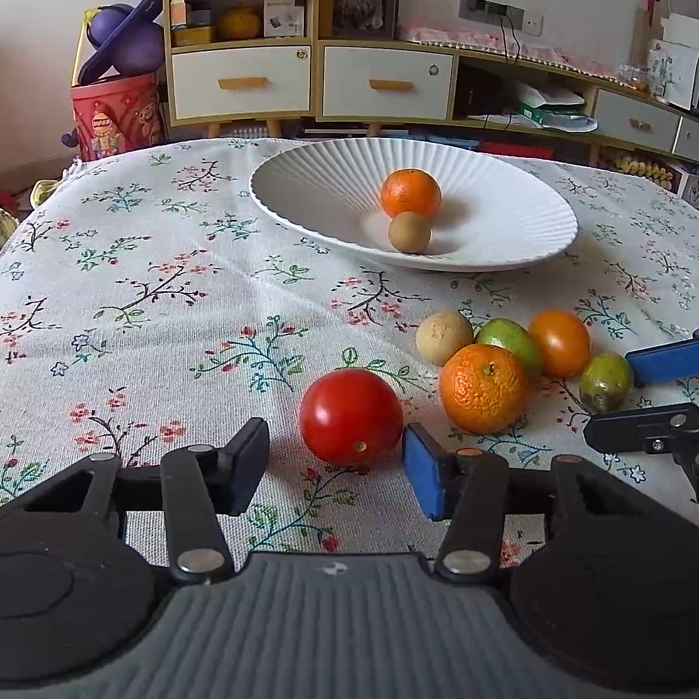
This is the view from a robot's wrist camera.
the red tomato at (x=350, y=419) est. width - 3.5 cm
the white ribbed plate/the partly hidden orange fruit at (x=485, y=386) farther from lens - the white ribbed plate
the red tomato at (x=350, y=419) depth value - 14.5 cm
